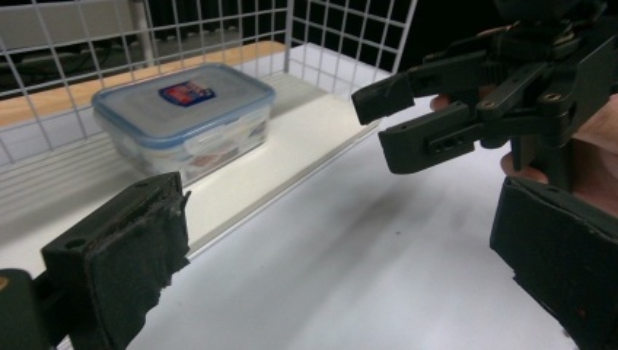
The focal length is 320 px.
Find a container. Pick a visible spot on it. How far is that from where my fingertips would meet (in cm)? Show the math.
Where the fingertips would meet: pixel (337, 193), depth ≈ 11.2 cm
Container: pixel (185, 117), depth ≈ 22.4 cm
Ahead = object depth − fingertip depth = 22.4 − 11.2 = 11.2 cm
Right of the fingertips ≈ -9.7 cm
Down from the fingertips ≈ -4.7 cm
Straight-line distance = √(ahead² + right² + down²) = √(11.2² + (-9.7)² + (-4.7)²) = 15.5 cm
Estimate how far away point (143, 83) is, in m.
0.25
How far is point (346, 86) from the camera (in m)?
0.43
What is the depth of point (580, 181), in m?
0.20
